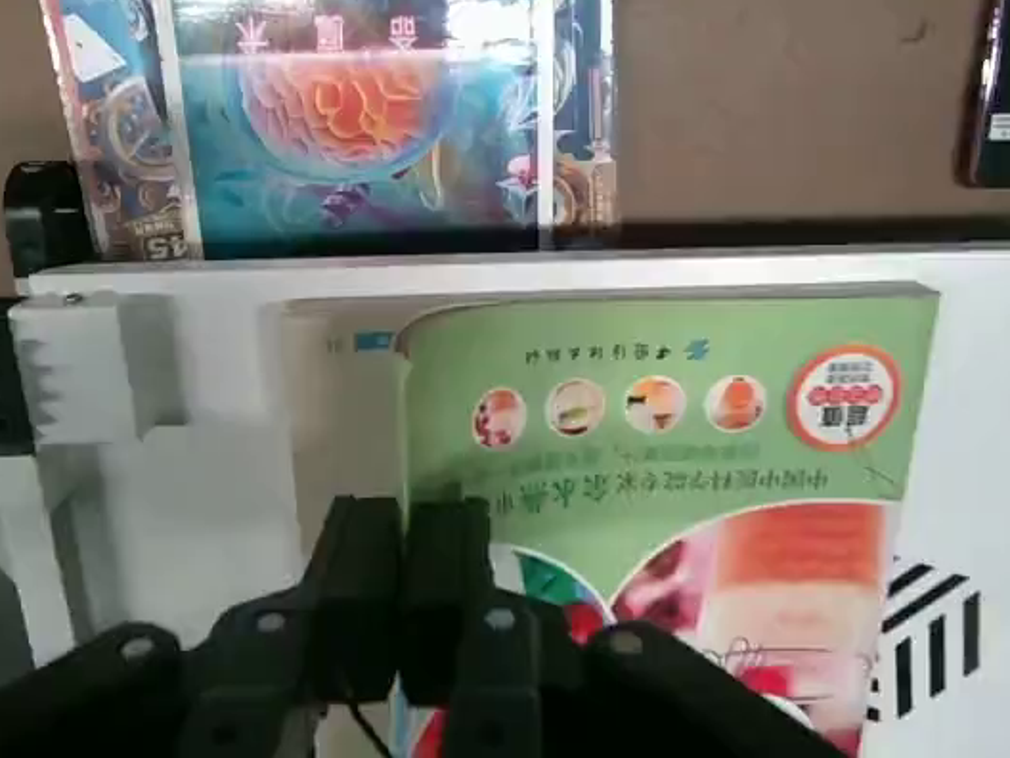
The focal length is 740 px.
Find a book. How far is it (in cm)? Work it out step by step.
Position in the image: (685, 460)
Opposite edges: (293, 416), (896, 522)
Size in the image = sqrt((896 - 293)**2 + (522 - 416)**2) = 612 px
Actual size ~ 17.1 cm
Distance from the camera = focal length * actual size / size in the image = 740 * 17.1 / 612 = 20.7 cm
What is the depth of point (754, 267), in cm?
19.8
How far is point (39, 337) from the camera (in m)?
0.183
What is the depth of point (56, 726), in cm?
8.2
